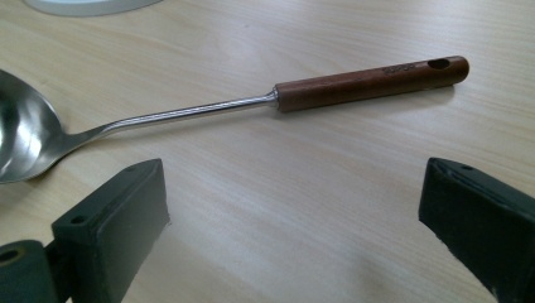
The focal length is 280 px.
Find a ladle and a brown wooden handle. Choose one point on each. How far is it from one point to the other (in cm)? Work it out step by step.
Ladle: pixel (35, 143), depth ≈ 15.9 cm
Brown wooden handle: pixel (385, 81), depth ≈ 16.8 cm
Gap across the image ≈ 21.1 cm
Depth gap = 16.8 - 15.9 = 0.9 cm
Total distance = √(gap across the image² + depth gap²) = √(21.1² + 0.9²) = 21.1 cm
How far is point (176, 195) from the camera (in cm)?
14.3
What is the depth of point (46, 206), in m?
0.14
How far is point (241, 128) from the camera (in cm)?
16.8
